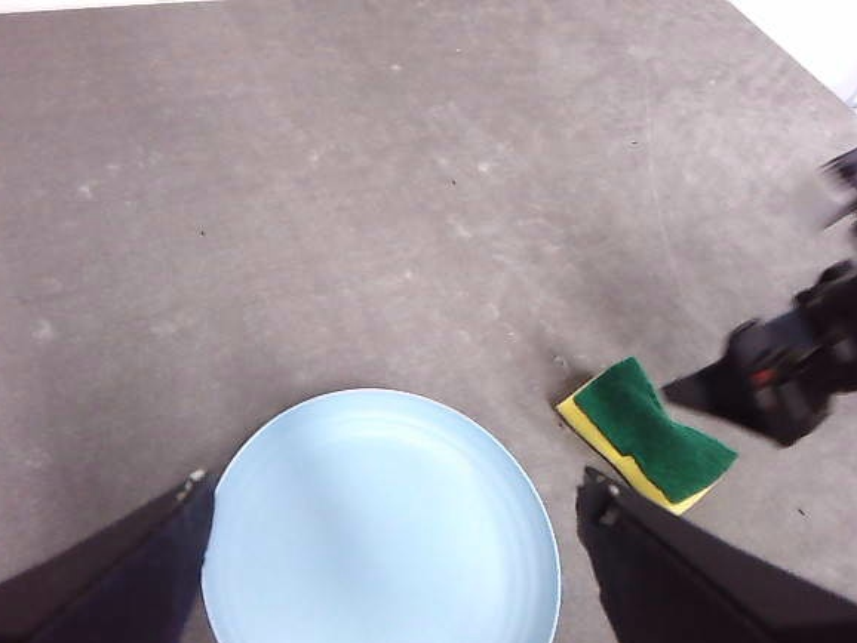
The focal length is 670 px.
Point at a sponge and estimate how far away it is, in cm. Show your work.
Location: (648, 433)
Endpoints: (614, 467), (668, 410)
Size in pixels = sqrt((668 - 614)^2 + (467 - 410)^2) = 79 px
Real size: about 5.6 cm
Depth = focal length * real size / size in pixels = 670 * 5.6 / 79 = 47.5 cm
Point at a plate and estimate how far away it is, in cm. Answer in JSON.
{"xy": [378, 556], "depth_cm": 39.5}
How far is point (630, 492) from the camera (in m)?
0.119
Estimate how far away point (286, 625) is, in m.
0.361
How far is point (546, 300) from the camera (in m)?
0.551
